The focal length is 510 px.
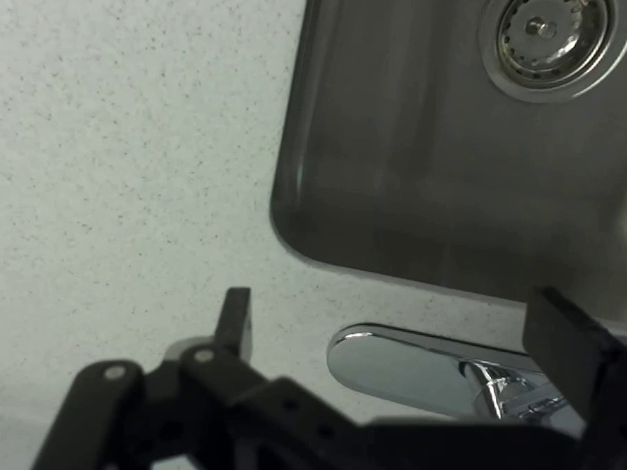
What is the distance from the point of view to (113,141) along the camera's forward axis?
30.8 centimetres

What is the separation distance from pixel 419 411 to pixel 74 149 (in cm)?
31.5

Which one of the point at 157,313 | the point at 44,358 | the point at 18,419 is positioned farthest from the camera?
the point at 18,419

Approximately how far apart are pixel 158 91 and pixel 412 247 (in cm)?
27.0

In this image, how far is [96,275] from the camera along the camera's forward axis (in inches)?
14.07

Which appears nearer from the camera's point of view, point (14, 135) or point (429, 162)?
point (14, 135)

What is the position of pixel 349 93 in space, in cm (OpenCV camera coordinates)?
(3.0, -12.0, 43.4)

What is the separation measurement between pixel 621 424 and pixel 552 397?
0.987ft

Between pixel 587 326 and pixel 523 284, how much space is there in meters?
0.337

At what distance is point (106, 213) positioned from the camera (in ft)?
1.093

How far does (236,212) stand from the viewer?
1.078ft

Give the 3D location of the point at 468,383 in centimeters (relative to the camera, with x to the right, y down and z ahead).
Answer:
(11.0, 10.6, 37.1)

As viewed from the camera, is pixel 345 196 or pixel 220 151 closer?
pixel 220 151

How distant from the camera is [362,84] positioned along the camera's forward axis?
16.97 inches

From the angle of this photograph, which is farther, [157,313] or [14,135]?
[157,313]

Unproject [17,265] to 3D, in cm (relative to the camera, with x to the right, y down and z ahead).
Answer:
(-21.2, 2.2, 35.7)

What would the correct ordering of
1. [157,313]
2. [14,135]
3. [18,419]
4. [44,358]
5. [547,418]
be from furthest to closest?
[18,419], [44,358], [157,313], [547,418], [14,135]

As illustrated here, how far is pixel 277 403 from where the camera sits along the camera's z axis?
0.092 meters

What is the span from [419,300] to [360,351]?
0.183 feet

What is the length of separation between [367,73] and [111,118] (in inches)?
8.58

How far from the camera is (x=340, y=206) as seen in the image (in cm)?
47.0

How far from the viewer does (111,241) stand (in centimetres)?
34.4

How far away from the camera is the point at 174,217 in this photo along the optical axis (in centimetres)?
33.3
